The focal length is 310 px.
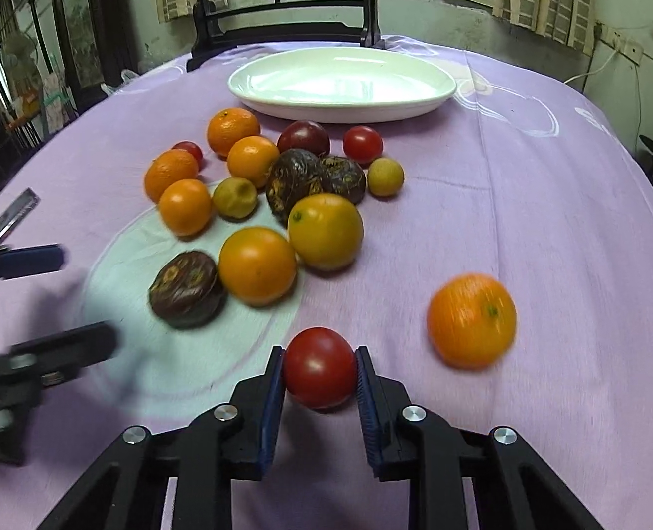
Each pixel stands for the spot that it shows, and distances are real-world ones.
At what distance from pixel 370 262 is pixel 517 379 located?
0.330 feet

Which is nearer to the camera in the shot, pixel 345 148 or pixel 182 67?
pixel 345 148

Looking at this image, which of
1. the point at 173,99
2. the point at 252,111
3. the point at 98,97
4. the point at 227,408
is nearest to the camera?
the point at 227,408

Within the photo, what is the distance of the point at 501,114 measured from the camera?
0.920 feet

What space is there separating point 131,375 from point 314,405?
0.327 feet

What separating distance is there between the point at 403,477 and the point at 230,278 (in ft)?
0.36

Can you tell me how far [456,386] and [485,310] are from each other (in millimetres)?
38

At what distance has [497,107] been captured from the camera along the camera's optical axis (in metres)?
0.29

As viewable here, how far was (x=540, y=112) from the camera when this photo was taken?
29.4cm

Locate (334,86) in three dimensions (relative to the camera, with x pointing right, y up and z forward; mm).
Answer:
(11, 217, 327)

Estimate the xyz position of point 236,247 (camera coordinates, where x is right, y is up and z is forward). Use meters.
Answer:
(-0.042, 0.008, 0.138)

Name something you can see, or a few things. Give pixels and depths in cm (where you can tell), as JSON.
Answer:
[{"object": "white oval ceramic plate", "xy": [439, 94]}, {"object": "small round red tomato", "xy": [319, 368], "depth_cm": 10.1}]

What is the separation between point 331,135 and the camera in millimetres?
254

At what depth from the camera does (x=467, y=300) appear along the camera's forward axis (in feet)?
0.39

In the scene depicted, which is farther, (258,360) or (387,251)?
(387,251)

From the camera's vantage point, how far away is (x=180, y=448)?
0.183 ft

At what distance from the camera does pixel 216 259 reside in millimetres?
175

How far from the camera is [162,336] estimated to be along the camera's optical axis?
14.3 cm
